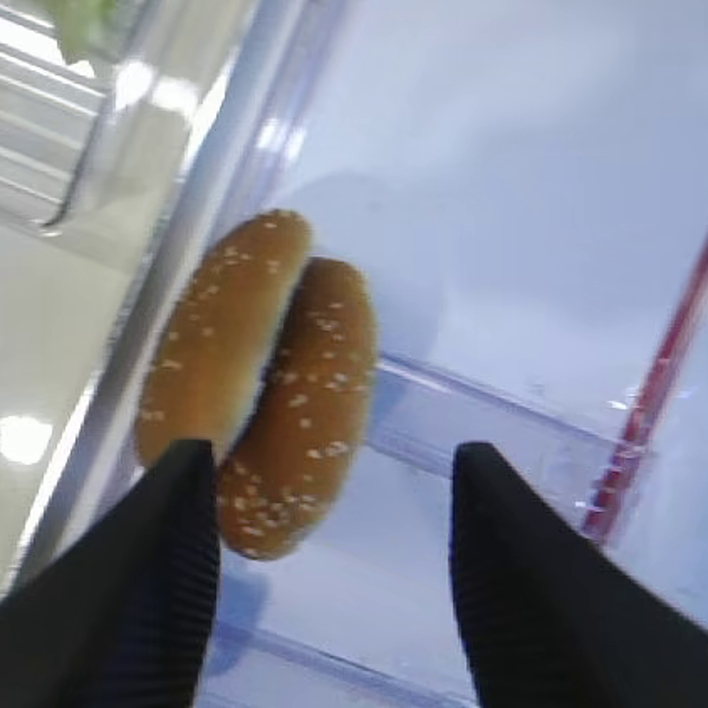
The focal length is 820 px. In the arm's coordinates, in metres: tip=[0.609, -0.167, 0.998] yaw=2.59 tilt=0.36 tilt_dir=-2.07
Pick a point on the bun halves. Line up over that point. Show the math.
Bun halves: at (264, 403)
Where the gripper would land: (338, 396)
Offset right in the image ≈ -0.020 m
Offset up in the image ≈ -0.003 m
Image right, in the arm's axes = (cos(yaw), sin(yaw)) = (cos(2.59), sin(2.59)) = (-0.852, 0.524)
Image up, in the arm's axes = (-sin(yaw), cos(yaw)) = (-0.524, -0.852)
Move = offset right × image right + offset up × image up = -0.020 × (-0.852, 0.524) + (-0.003) × (-0.524, -0.852) = (0.019, -0.008) m
Target = tip + move = (0.609, -0.167) + (0.019, -0.008) = (0.628, -0.175) m
Length of the move = √(0.019² + (-0.008)²) = 0.021 m
Lined up before the move (within 0.02 m)? 0.021 ≥ 0.02, so no
